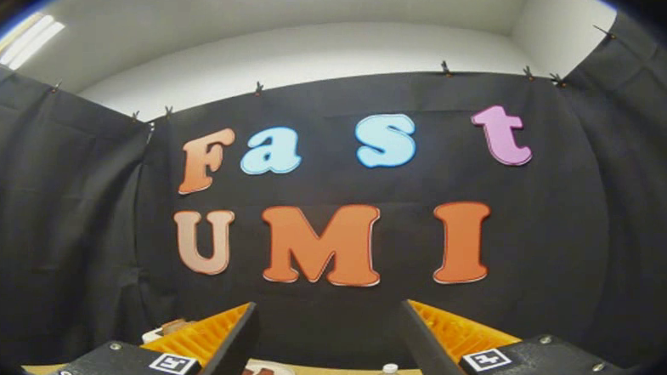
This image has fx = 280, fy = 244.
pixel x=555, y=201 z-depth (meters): 0.636
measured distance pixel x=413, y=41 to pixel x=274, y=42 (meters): 0.839
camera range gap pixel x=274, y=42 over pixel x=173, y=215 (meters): 0.507
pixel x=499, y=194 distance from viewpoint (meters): 0.693
